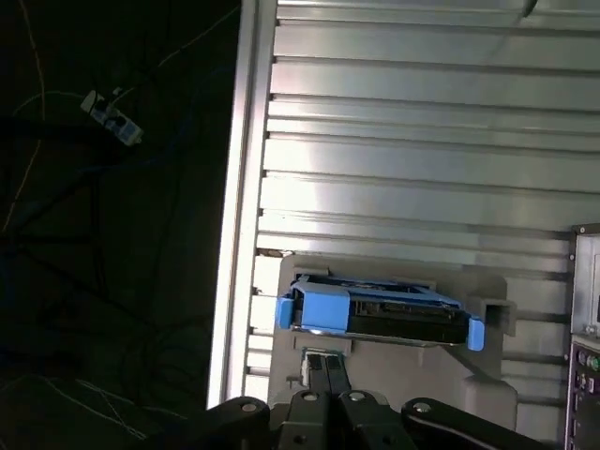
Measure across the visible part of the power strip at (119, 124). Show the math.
True size ≈ 24.5 cm
Opposite edges: (85, 97), (139, 141)
Apparent size = sqrt((139 - 85)^2 + (141 - 97)^2) = 70 px
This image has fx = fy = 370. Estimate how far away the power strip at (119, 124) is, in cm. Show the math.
Distance = focal length * true size / apparent size = 370 * 24.5 / 70 = 129.5 cm
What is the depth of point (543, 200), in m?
0.36
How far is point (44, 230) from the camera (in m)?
1.25
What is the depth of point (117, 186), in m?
1.25
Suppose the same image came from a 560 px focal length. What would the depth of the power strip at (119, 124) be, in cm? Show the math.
Distance = focal length * true size / apparent size = 560 * 24.5 / 70 = 196.0 cm
